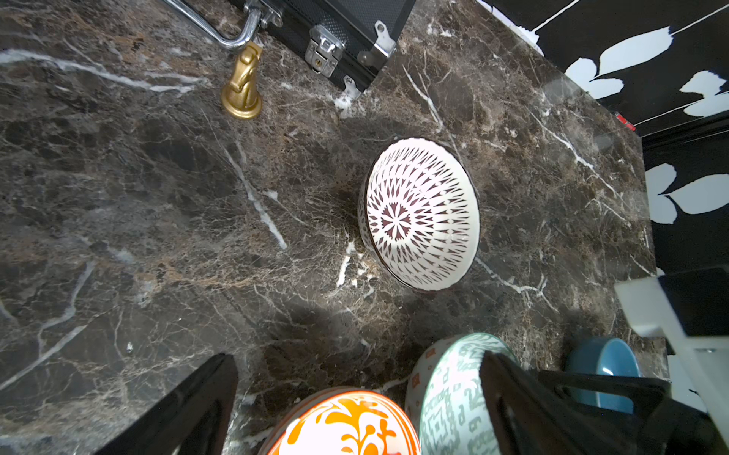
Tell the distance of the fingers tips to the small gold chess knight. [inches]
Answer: I'd put it at 7.0 inches.
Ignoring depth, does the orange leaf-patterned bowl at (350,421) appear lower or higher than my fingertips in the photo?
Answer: The orange leaf-patterned bowl at (350,421) is lower in the photo.
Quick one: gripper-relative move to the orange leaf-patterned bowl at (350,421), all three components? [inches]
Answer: To get to the orange leaf-patterned bowl at (350,421): 0.2 inches to the left, 3.3 inches down and 1.0 inches forward.
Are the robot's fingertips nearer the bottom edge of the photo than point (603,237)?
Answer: Yes.
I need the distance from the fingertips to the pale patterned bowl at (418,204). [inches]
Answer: 6.1 inches, roughly.
